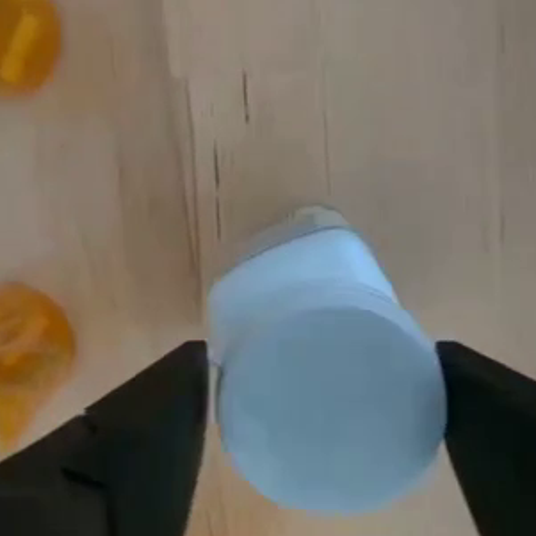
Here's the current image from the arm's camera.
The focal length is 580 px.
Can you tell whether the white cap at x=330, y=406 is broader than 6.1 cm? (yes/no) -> no
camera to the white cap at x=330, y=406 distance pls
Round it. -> I'd estimate 9 cm.
